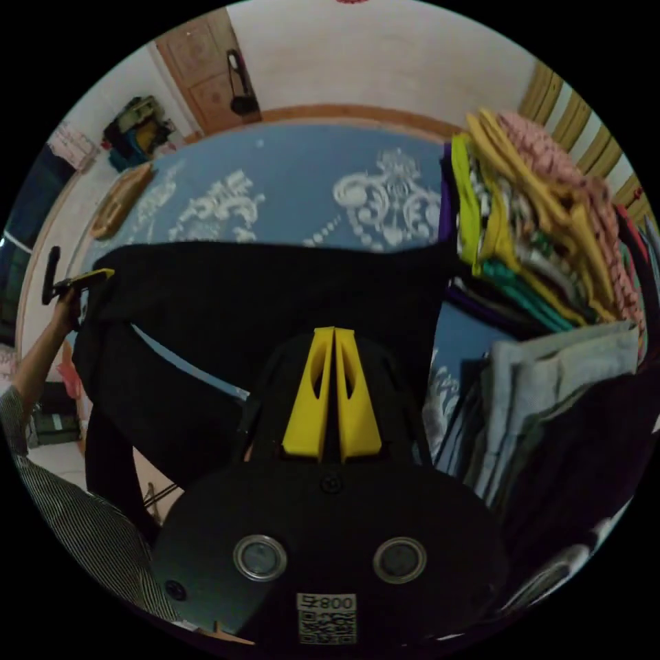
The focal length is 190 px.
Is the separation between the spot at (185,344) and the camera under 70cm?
yes
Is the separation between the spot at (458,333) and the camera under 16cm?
no
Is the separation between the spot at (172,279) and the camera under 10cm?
no
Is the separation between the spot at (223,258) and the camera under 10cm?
no
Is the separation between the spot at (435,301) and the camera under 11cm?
no
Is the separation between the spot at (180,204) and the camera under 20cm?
no
